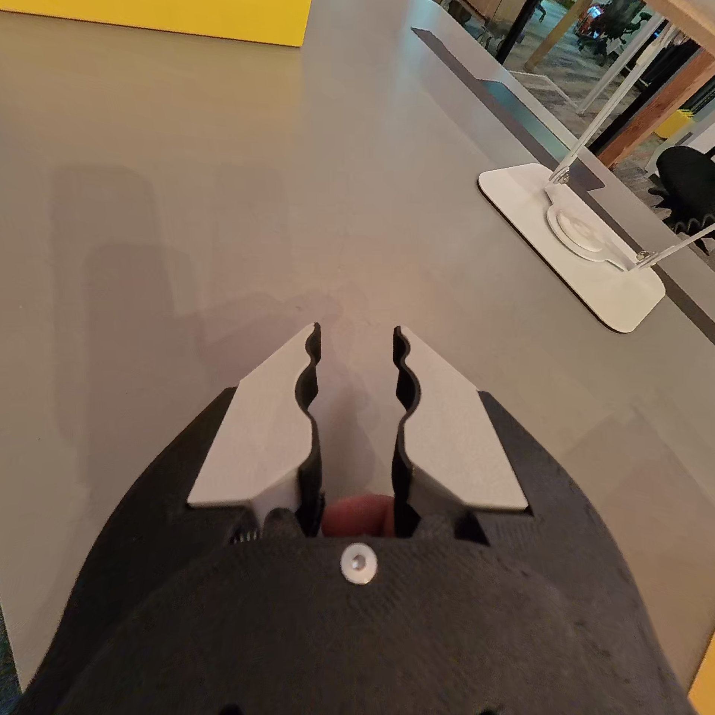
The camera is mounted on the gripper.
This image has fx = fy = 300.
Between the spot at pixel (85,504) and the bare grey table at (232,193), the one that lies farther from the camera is the bare grey table at (232,193).
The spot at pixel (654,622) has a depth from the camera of 17 cm.
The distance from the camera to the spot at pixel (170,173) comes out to 20 cm.
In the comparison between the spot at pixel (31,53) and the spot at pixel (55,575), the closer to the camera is the spot at pixel (55,575).
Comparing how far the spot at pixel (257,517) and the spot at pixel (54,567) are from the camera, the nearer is the spot at pixel (257,517).
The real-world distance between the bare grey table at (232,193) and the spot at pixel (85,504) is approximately 20 cm.
